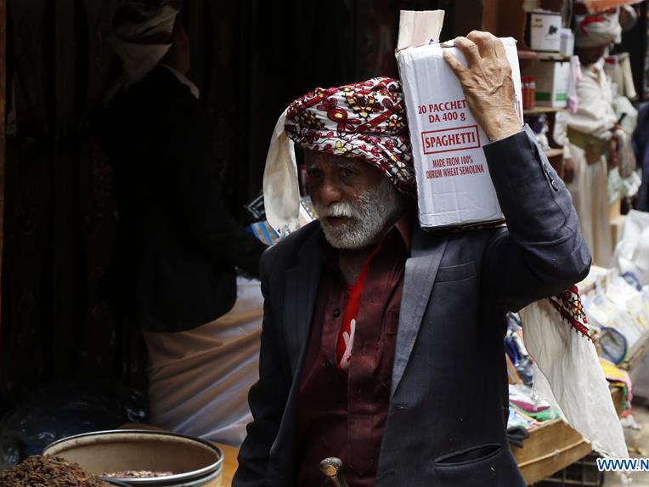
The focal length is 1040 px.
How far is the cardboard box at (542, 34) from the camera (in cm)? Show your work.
Edges: (544, 11), (544, 52)
Physical size ~ 23.6 cm
Size in the image = 52 - 11 = 41 px
Depth = focal length * physical size / size in the image = 1040 * 23.6 / 41 = 598.6 cm
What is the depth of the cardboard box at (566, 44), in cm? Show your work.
Edges: (567, 28), (566, 56)
Physical size ~ 17.9 cm
Size in the image = sqrt((567 - 566)**2 + (56 - 28)**2) = 28 px
Depth = focal length * physical size / size in the image = 1040 * 17.9 / 28 = 664.9 cm
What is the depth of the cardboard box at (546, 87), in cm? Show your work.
Edges: (522, 79), (570, 79)
Physical size ~ 30.1 cm
Size in the image = 570 - 522 = 48 px
Depth = focal length * physical size / size in the image = 1040 * 30.1 / 48 = 652.2 cm
